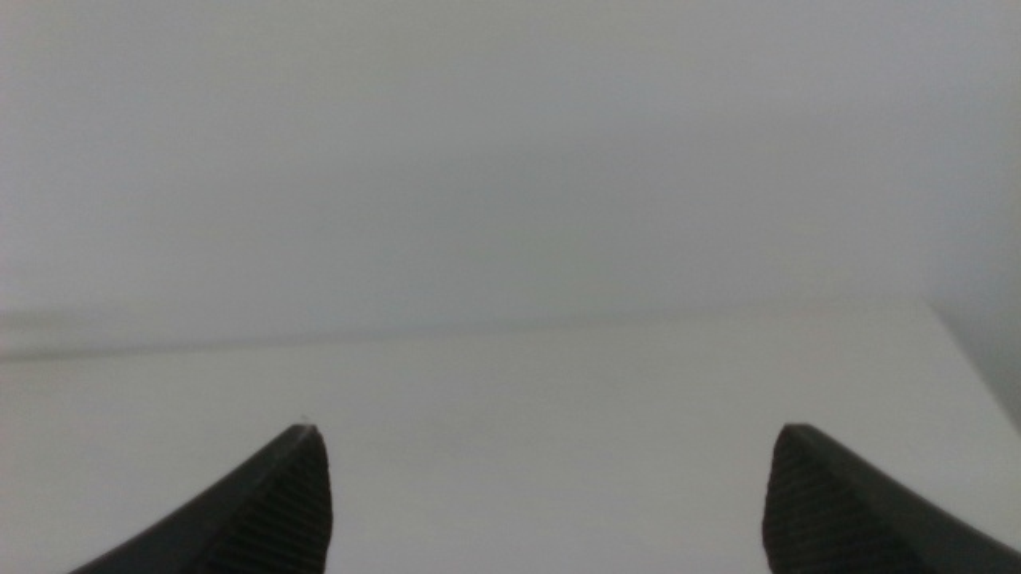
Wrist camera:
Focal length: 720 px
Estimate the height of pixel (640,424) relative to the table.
~0 mm.

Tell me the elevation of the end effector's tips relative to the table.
~246 mm.

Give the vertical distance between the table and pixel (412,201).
~109 mm.

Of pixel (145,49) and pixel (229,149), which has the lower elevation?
Pixel (229,149).

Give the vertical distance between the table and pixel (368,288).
~25 mm.

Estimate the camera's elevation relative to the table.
~331 mm.

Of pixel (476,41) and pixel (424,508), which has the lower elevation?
Pixel (424,508).

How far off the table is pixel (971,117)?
~146 mm.

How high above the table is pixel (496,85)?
~201 mm.

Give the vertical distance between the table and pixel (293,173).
~141 mm.

